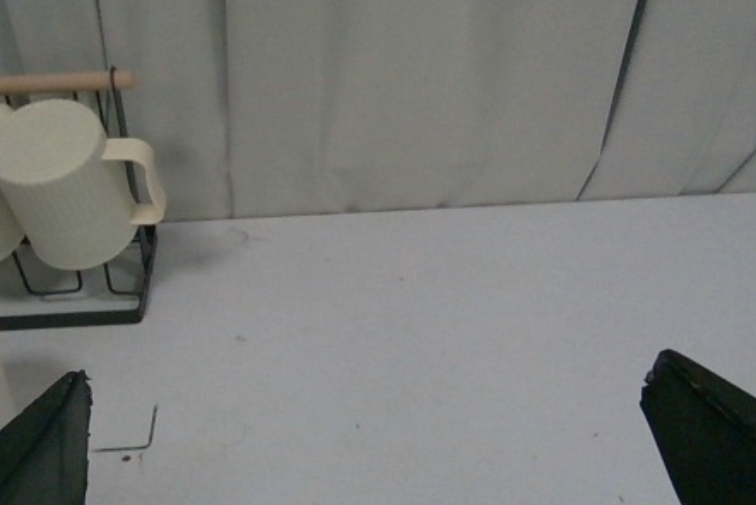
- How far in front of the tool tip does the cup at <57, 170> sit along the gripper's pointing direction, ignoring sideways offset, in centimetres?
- about 30 centimetres
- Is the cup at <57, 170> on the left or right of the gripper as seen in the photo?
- left
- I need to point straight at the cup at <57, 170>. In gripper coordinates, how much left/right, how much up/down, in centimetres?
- left 15 centimetres, down 11 centimetres
